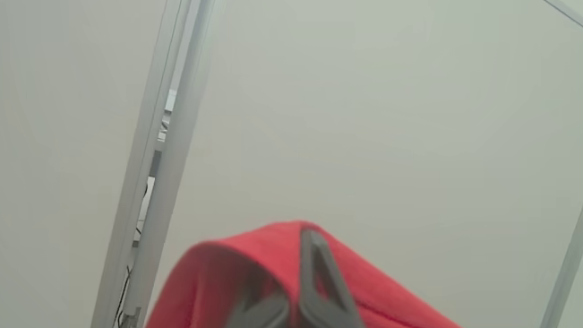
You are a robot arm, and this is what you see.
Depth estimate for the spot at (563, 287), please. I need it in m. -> 1.044 metres
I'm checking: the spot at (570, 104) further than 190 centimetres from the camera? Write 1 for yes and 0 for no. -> 0
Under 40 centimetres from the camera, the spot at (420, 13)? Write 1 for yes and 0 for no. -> 0
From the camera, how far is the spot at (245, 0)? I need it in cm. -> 63.1 centimetres
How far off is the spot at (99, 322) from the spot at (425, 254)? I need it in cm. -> 58.2 centimetres
